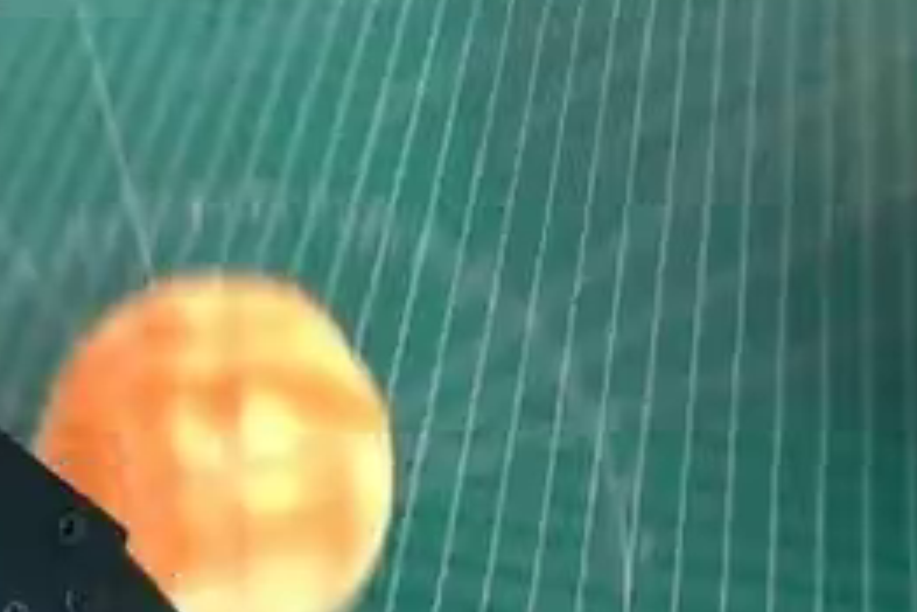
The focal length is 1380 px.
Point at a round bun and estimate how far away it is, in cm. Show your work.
Location: (222, 417)
Edge pixels: (119, 305), (356, 594)
Size in the image = √((356 − 119)² + (594 − 305)²) = 374 px
Actual size ≈ 7.7 cm
Depth = focal length × actual size / size in the image = 1380 × 7.7 / 374 = 28.4 cm
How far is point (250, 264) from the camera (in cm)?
34.3
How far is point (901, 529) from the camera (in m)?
0.29
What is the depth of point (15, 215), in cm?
35.6
